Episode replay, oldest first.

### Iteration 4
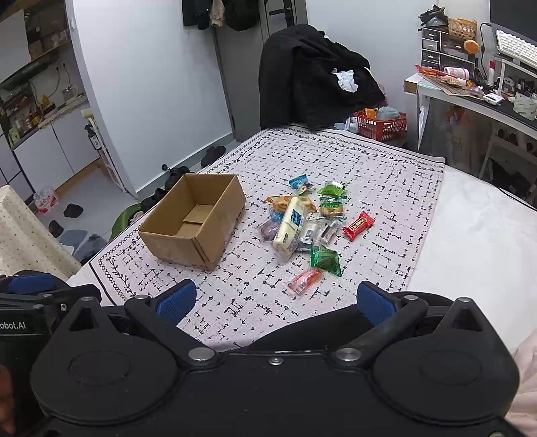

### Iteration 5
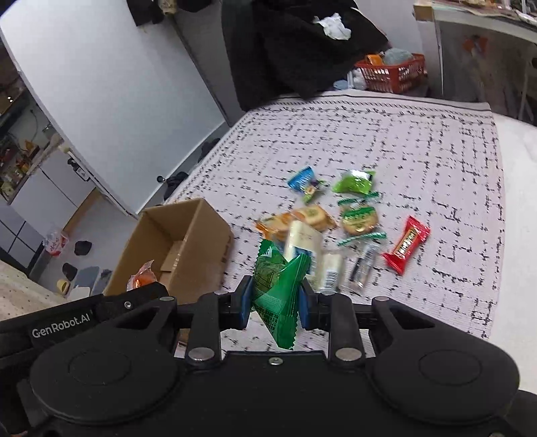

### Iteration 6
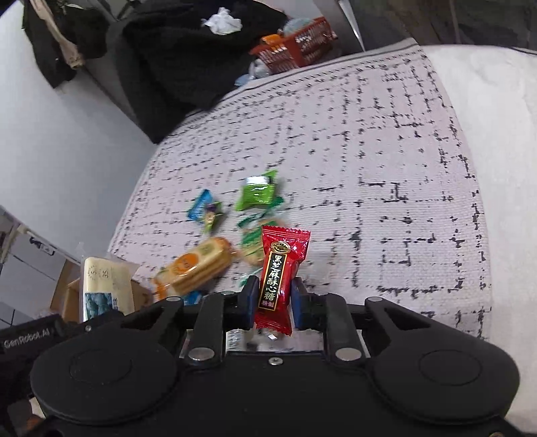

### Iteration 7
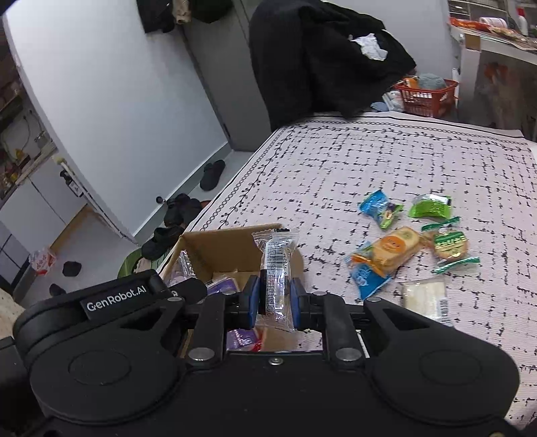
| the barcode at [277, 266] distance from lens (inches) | 5.6 |
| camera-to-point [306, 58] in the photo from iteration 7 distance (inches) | 19.5 |
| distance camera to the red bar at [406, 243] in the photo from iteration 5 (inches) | 10.4 |
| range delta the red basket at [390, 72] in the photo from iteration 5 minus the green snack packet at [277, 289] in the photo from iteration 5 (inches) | 13.2 |
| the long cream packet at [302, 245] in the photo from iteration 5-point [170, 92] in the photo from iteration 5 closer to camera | long cream packet at [302, 245] in the photo from iteration 5 |
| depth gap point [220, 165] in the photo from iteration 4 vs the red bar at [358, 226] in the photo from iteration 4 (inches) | 11.5 |
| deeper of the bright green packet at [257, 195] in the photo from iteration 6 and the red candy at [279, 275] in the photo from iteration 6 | bright green packet |
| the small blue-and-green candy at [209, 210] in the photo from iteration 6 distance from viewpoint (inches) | 12.2 |
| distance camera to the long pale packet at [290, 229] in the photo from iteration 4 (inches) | 17.4 |
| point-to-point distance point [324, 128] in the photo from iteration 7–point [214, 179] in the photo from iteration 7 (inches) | 39.9 |
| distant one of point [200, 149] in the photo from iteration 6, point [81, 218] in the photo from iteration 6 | point [81, 218] in the photo from iteration 6 |
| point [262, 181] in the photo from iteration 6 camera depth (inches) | 10.7 |
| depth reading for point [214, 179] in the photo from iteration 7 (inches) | 57.5 |
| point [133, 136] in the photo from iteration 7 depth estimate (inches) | 43.7 |
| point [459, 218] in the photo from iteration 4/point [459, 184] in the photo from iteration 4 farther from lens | point [459, 184] in the photo from iteration 4 |
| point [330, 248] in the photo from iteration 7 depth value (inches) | 13.7 |
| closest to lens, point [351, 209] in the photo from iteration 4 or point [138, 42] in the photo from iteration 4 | point [351, 209] in the photo from iteration 4 |
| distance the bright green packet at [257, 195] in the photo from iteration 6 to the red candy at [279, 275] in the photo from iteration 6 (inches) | 5.9 |
